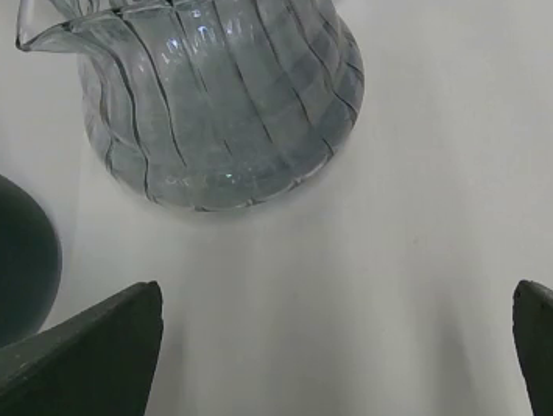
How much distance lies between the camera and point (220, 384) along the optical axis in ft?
0.662

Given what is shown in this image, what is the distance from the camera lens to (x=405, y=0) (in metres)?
0.275

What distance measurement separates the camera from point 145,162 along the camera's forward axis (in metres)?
0.219

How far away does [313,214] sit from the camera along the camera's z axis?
0.227 m

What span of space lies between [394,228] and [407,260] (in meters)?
0.014

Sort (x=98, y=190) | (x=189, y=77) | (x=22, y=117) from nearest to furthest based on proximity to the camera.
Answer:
(x=189, y=77)
(x=98, y=190)
(x=22, y=117)

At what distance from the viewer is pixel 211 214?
234 mm

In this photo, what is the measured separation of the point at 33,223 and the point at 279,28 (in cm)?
11.8

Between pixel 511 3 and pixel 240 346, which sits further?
pixel 511 3

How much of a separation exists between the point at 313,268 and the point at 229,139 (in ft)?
0.176

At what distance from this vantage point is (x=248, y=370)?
0.664ft

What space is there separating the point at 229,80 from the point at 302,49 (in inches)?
1.12

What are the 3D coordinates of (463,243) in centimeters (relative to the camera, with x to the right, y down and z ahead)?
(6.7, 1.3, 21.2)

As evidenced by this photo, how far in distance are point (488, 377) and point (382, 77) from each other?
0.131 m

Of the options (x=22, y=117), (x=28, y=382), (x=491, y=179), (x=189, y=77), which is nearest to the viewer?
(x=28, y=382)

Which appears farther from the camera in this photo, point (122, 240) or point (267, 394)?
point (122, 240)

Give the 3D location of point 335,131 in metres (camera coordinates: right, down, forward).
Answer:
(0.023, -0.029, 0.233)

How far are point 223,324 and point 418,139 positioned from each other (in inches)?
4.05

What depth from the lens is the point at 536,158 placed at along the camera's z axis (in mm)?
225

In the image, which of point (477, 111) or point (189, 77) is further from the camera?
point (477, 111)

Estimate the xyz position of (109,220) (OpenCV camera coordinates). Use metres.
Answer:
(-0.063, 0.005, 0.240)

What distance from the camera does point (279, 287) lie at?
215 millimetres

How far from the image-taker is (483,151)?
0.230 m
